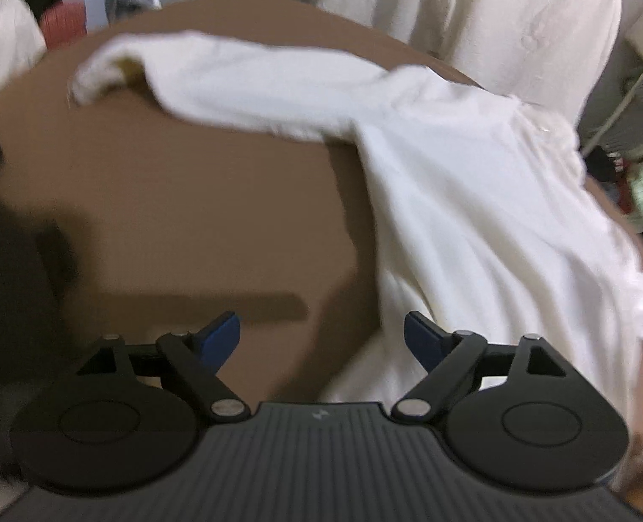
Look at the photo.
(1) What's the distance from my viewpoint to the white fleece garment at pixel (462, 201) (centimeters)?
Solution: 28.6 centimeters
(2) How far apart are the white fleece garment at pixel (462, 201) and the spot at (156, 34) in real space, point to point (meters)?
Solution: 0.475 meters
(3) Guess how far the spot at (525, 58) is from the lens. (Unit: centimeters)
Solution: 54.7 centimeters
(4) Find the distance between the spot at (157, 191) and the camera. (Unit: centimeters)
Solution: 21.7 centimeters
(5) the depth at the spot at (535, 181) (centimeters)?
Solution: 37.2 centimeters
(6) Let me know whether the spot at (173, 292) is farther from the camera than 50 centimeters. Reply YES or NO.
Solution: NO
